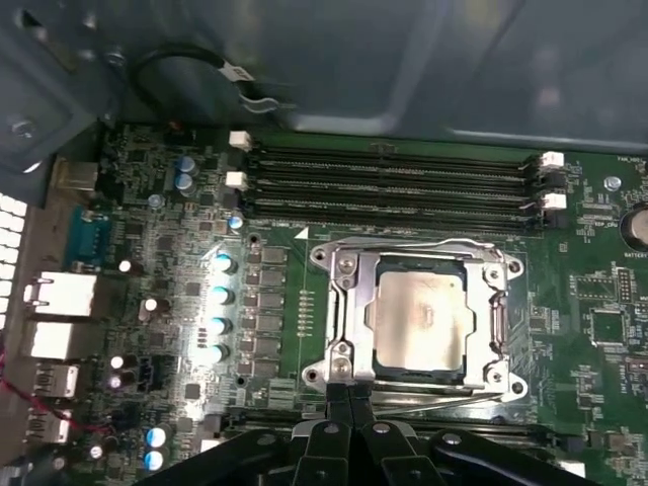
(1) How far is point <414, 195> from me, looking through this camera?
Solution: roughly 19.7 cm
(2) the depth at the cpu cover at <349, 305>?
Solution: roughly 18.3 cm
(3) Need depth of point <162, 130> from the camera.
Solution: roughly 20.3 cm
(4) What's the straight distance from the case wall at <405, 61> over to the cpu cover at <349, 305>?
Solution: roughly 10.4 cm
